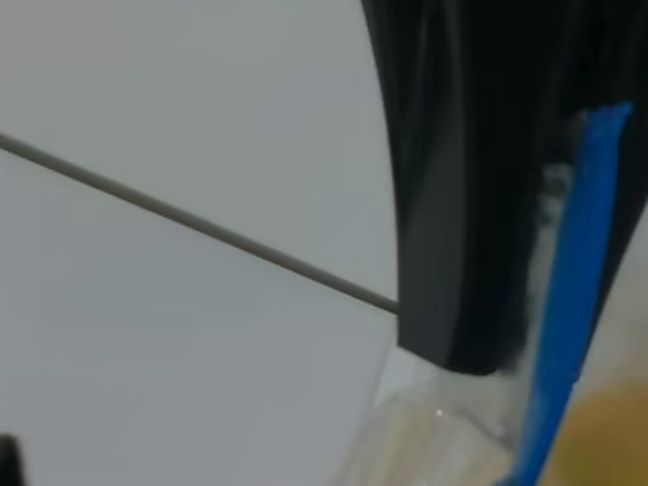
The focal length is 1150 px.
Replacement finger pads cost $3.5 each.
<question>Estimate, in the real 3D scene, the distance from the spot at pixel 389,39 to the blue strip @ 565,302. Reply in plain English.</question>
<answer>The Euclidean distance from the spot at pixel 389,39 to the blue strip @ 565,302 measures 1.8 inches.</answer>
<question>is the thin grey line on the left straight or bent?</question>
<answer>It's straight, sloping down to the right.</answer>
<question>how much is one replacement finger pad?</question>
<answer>One pad costs $3.5.</answer>
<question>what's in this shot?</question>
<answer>A close-up of a black gripper part next to clear plastic with a bright blue strip, over a pale surface with a blurry yellowish patch at lower right.</answer>
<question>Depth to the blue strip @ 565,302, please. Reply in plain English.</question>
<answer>The distance between the camera and the blue strip @ 565,302 comes out to 5.6 inches.</answer>
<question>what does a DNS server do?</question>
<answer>It translates domain names into IP addresses.</answer>
